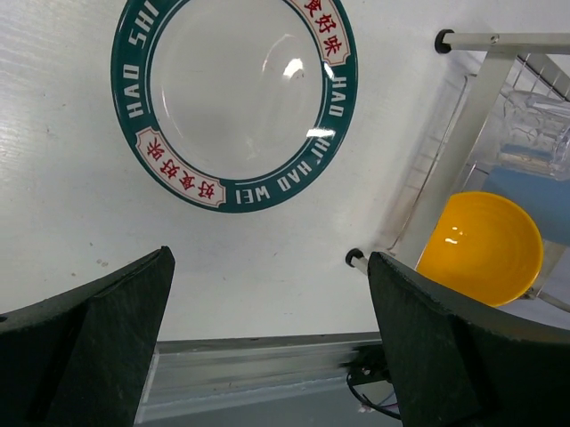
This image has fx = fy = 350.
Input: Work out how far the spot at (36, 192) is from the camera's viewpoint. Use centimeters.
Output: 24.6cm or so.
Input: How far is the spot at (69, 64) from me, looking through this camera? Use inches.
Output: About 8.9in from the camera.
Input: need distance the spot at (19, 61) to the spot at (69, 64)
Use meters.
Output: About 0.026m.
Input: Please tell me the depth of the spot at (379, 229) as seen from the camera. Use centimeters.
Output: About 43.9cm.
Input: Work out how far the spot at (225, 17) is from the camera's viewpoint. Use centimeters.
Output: The camera is 25.8cm from the spot at (225, 17).
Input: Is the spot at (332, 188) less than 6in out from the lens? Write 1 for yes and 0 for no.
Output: 0
